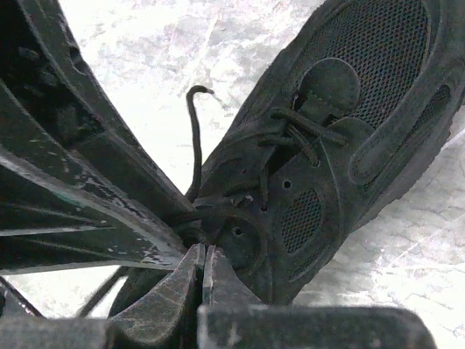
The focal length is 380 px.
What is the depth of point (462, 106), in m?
0.203
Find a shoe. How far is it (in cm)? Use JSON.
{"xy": [336, 136], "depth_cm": 16.1}
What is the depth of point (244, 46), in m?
0.263
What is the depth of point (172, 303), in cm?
8.7
